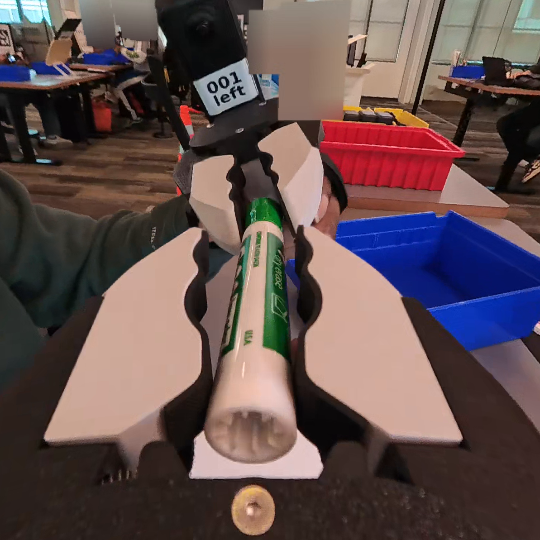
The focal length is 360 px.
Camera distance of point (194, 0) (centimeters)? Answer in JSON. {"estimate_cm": 19.7}
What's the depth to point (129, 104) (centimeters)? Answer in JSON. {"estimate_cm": 447.0}
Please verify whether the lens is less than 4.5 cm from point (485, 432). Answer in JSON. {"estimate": false}
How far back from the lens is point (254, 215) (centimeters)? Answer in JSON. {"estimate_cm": 15.5}
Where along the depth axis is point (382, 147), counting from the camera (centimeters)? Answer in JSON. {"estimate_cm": 85.1}
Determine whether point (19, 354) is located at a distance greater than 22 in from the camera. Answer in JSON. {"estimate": false}
